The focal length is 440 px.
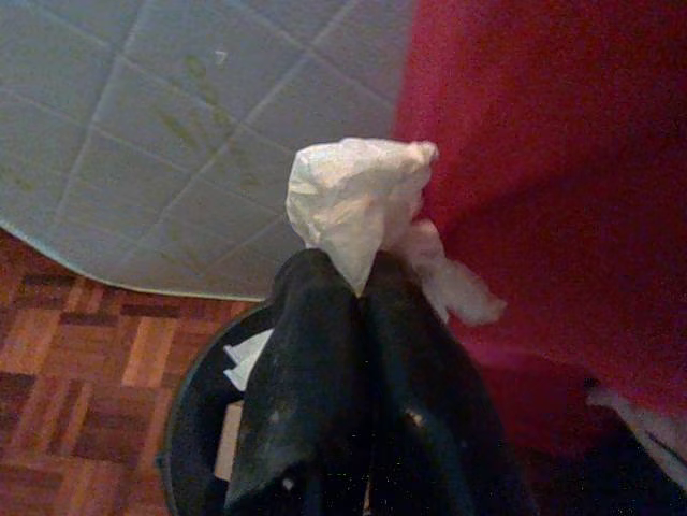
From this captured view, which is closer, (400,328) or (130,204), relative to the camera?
(400,328)

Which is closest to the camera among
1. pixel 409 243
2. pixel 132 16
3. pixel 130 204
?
pixel 409 243

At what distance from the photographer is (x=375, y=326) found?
0.06 metres

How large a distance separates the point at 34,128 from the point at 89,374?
511 millimetres

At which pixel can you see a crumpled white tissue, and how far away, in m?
(360, 204), 0.079 m

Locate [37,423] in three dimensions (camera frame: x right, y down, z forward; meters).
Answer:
(-0.525, 0.288, 0.741)

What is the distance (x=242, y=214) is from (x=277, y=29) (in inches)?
10.11

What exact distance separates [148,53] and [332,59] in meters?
0.14

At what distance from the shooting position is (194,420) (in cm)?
46.2

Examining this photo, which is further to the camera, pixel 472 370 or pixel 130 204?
pixel 130 204

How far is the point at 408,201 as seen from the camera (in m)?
0.09

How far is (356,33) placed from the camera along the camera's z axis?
28.8 centimetres

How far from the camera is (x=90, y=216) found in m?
0.56

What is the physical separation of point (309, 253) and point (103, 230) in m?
0.61

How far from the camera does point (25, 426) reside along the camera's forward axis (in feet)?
2.43

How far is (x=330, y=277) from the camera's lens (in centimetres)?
7.2

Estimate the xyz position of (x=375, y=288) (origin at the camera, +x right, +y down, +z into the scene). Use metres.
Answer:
(0.005, 0.005, 0.070)

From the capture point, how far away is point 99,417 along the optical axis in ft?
2.39
